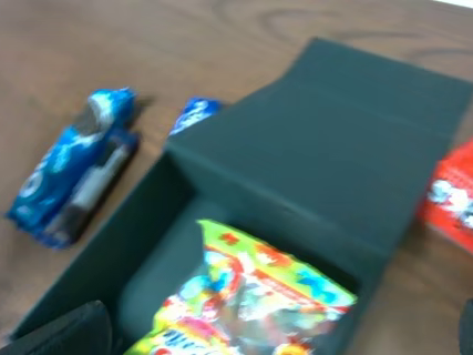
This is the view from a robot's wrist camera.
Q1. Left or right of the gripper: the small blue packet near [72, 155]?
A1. Left

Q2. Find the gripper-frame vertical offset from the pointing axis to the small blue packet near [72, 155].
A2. 4.4 centimetres down

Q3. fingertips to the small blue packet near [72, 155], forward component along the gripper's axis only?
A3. 28.6 centimetres

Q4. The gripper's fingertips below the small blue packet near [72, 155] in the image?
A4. Yes

